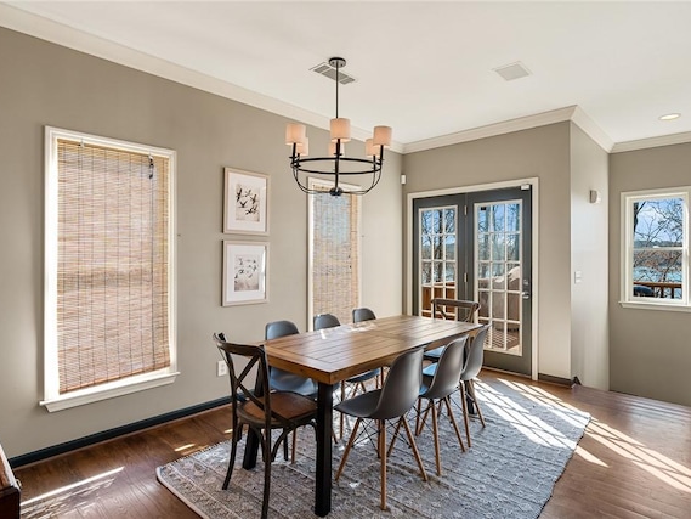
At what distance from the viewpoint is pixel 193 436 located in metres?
2.96

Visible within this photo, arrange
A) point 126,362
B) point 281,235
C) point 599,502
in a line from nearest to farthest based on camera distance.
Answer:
1. point 599,502
2. point 126,362
3. point 281,235

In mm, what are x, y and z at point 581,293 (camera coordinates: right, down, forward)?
(2585, 372, 4201)

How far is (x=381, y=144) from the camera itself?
104 inches

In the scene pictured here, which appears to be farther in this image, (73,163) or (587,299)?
(587,299)

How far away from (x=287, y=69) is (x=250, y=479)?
295 centimetres

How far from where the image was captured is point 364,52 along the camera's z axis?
9.39ft

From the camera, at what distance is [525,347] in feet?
14.1

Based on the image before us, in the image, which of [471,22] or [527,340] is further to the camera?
[527,340]

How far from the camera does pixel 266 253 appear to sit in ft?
12.4

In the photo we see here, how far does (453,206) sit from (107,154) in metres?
3.70

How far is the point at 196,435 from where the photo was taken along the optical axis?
2977 mm

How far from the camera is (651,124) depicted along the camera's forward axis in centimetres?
430

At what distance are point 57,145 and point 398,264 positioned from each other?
154 inches

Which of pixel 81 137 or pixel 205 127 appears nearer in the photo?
pixel 81 137

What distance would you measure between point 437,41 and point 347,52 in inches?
25.4

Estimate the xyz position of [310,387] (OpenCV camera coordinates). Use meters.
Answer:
(-0.24, 0.90, 2.78)

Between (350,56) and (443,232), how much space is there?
9.02 feet

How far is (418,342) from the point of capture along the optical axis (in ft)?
8.66

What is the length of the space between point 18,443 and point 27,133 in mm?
1936

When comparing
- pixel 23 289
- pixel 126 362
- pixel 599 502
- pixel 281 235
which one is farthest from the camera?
pixel 281 235

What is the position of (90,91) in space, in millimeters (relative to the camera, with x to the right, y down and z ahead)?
(-1754, -1156, 2779)

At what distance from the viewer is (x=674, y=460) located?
2.51m
